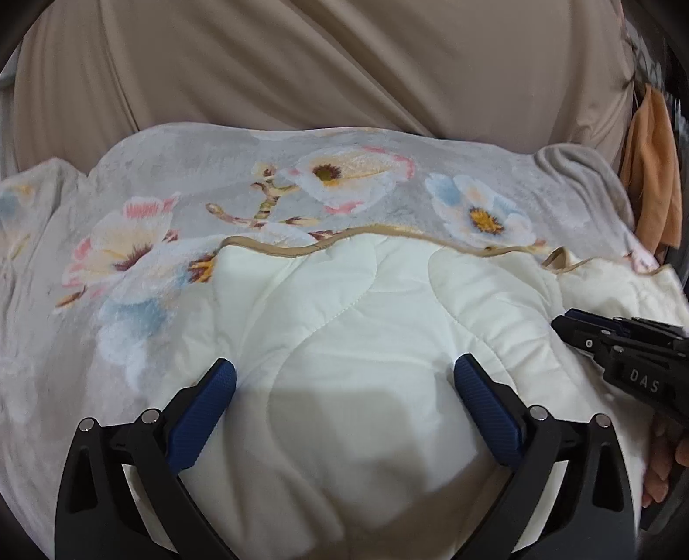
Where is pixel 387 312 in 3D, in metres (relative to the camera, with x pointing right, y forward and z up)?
(0.021, 0.133, -0.016)

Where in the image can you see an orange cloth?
(653, 171)

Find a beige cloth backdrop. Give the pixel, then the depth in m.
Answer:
(344, 62), 0.354 m

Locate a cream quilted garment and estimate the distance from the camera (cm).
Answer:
[344, 328], 12.6 cm

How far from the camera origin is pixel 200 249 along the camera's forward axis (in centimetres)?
25.0

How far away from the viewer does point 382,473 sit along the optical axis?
0.082 meters

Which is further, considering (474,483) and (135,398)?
(135,398)

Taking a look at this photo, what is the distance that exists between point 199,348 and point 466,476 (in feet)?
0.451

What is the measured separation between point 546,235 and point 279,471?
1.398 ft

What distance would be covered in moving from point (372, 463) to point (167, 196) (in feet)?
1.273

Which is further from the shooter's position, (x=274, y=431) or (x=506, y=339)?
(x=506, y=339)

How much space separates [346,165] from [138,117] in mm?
456

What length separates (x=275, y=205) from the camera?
1.016 feet

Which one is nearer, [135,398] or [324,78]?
[135,398]

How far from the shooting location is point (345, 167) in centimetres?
34.6

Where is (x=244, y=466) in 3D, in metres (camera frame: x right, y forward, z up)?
(-0.041, 0.086, -0.077)

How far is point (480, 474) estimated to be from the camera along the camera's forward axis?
0.237ft

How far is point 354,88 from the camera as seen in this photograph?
40.1cm

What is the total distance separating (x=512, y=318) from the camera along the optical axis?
130mm

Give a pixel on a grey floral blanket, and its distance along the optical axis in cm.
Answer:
(213, 180), 33.8 cm

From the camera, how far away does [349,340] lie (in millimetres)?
121
